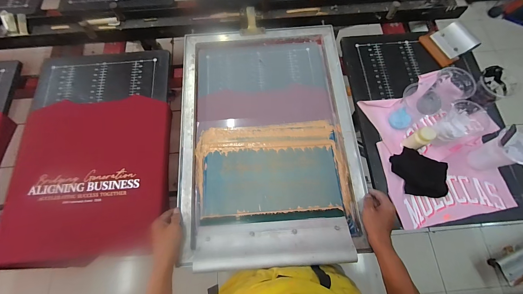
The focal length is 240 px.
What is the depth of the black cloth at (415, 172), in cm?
61.8
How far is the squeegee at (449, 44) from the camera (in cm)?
73.3
